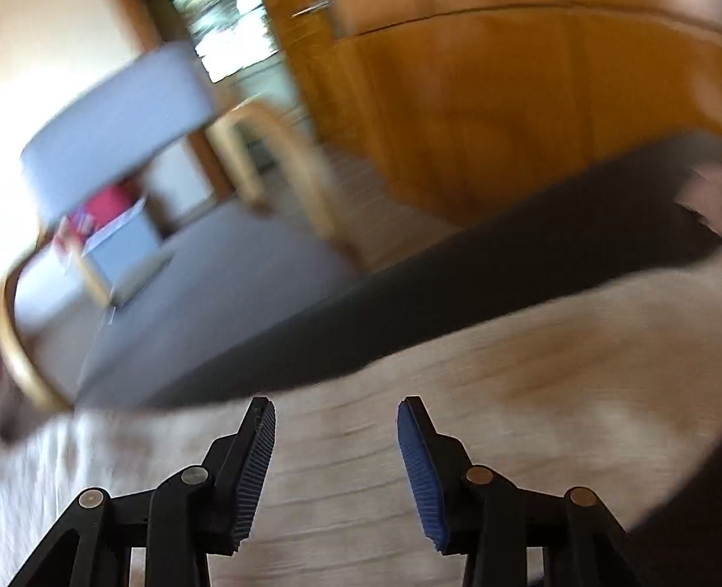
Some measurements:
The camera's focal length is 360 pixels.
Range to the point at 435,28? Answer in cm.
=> Roughly 63.8 cm.
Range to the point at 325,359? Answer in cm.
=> Roughly 20.4 cm.
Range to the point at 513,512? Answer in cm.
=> Roughly 6.1 cm.
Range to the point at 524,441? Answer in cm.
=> Roughly 13.4 cm.
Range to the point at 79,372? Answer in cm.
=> Roughly 124.2 cm.
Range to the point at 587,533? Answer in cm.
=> Roughly 5.1 cm.
